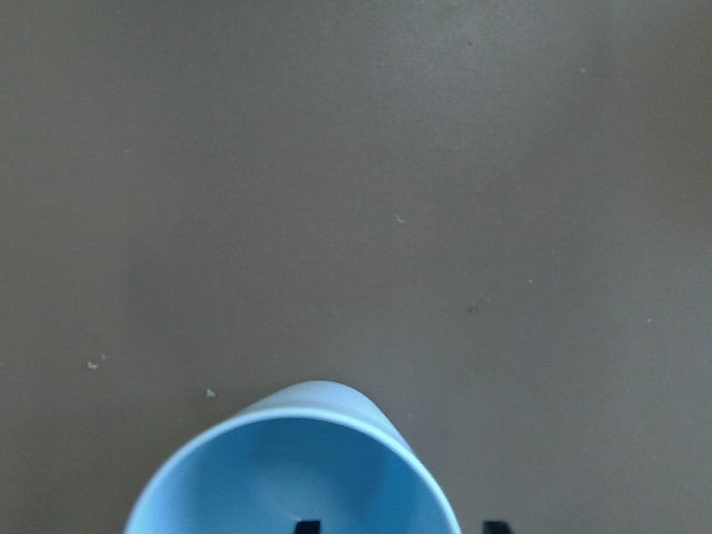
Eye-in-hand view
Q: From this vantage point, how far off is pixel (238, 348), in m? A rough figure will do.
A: 0.20 meters
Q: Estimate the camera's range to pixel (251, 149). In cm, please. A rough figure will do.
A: 20 centimeters
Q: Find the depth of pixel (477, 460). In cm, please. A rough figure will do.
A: 20 centimeters
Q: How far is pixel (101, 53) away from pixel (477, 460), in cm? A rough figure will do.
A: 22 centimeters
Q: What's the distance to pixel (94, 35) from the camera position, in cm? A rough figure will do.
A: 20 centimeters
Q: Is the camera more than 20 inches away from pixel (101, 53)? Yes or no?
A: No
